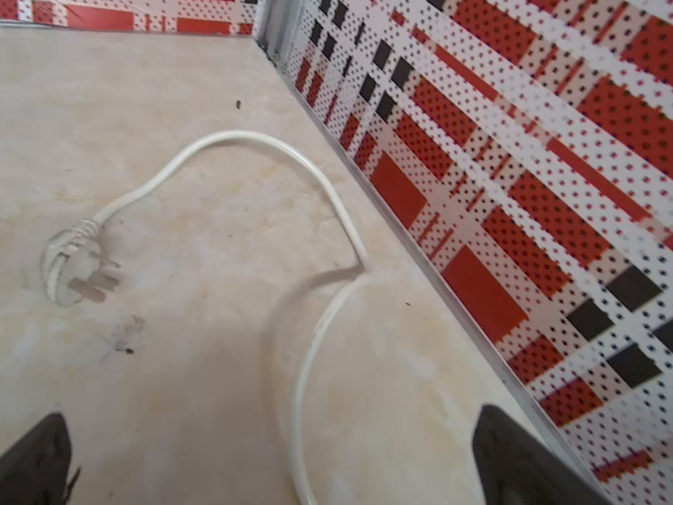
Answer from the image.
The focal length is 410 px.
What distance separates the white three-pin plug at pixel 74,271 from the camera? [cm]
roughly 18.3 cm

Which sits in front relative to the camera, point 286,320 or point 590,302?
point 286,320

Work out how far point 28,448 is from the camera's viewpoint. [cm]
roughly 7.5 cm

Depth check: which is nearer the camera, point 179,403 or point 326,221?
point 179,403

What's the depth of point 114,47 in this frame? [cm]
roughly 33.9 cm

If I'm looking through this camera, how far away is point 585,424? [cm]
roughly 32.2 cm

